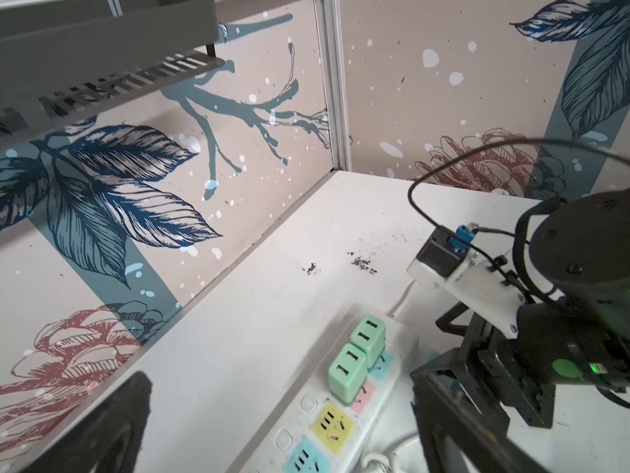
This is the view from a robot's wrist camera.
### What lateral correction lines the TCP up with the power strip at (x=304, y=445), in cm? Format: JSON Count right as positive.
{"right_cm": 2.6}

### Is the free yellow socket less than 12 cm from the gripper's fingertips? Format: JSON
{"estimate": false}

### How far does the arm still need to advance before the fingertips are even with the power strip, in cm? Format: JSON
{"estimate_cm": 8.7}

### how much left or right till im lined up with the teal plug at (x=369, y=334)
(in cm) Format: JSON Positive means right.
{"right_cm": 10.1}

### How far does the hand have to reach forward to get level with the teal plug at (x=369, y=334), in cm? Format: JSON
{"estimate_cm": 15.1}

